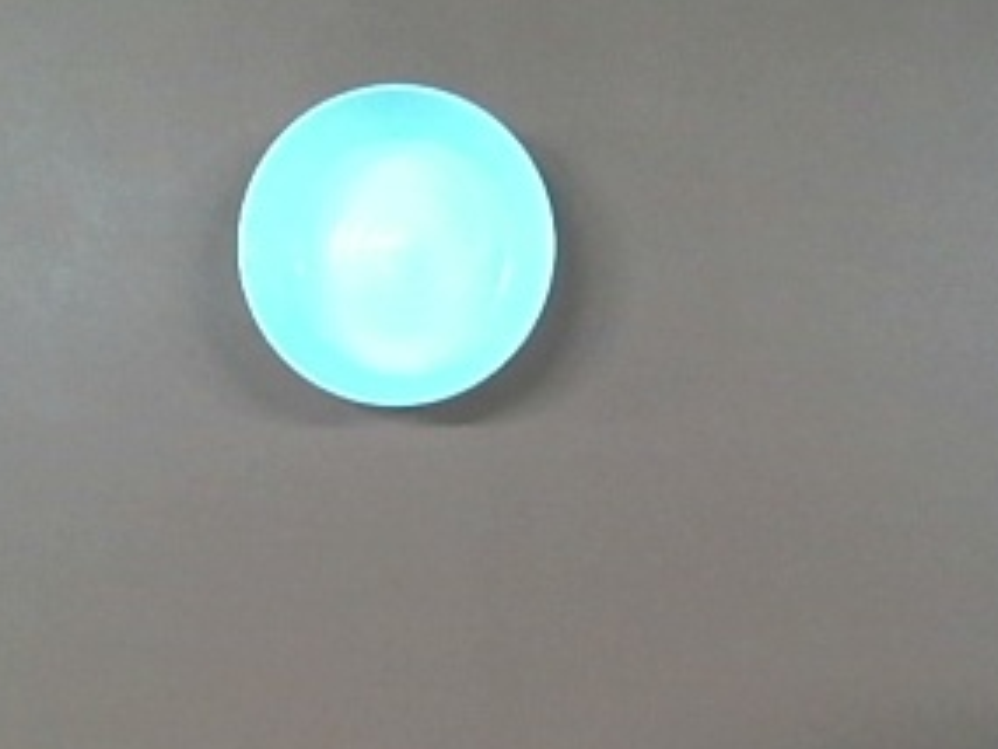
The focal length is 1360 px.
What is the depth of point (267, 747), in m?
0.58
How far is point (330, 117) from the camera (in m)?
0.51
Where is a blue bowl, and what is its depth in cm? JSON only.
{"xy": [400, 239], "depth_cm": 54.6}
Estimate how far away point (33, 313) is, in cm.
56.1
